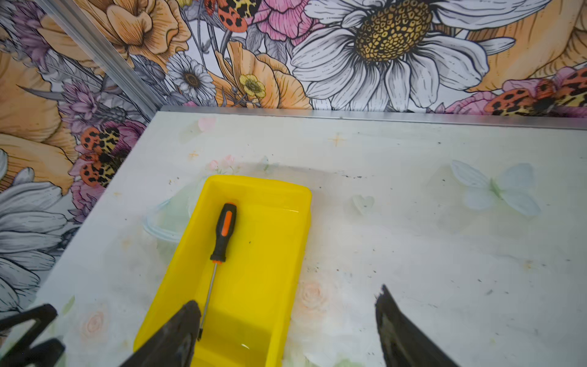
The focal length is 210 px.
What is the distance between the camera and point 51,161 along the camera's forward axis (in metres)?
0.457

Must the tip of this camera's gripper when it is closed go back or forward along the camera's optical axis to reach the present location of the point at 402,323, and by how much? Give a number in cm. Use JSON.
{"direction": "back", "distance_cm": 2.0}

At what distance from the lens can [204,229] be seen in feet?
1.102

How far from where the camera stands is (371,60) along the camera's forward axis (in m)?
0.359

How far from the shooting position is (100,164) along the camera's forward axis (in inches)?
21.42

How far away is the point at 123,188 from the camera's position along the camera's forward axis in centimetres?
49.2

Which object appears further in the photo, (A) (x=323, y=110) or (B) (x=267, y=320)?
(A) (x=323, y=110)

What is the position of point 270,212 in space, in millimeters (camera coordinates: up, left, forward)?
(-32, 31, 366)

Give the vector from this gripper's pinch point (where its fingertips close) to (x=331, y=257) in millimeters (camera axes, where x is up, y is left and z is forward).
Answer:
(-43, -68, 221)

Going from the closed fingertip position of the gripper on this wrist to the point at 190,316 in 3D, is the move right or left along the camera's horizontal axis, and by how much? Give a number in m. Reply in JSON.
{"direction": "left", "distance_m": 0.040}

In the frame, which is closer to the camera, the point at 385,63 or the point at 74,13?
the point at 385,63

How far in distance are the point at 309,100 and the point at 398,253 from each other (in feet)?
1.137

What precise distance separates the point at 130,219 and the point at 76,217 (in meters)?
0.196

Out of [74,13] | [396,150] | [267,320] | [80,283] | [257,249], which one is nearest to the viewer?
[267,320]

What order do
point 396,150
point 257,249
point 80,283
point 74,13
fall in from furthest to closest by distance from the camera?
1. point 74,13
2. point 80,283
3. point 396,150
4. point 257,249

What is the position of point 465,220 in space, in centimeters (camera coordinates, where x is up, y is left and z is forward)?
(-3.7, -25.7, 29.6)

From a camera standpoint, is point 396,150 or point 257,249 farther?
point 396,150

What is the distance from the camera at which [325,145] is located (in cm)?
41.0

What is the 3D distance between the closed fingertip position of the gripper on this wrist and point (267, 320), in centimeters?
23.7

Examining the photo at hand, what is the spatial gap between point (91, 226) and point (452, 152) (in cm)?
73.9

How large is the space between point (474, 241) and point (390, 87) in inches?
10.92

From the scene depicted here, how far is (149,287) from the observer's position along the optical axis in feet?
1.195

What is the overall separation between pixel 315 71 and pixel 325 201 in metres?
0.244

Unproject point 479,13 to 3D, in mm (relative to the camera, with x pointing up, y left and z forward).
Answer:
(220, -250, 270)

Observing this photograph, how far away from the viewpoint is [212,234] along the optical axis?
1.178ft

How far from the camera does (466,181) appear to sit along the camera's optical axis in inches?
12.57

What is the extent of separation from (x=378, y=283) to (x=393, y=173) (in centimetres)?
17.2
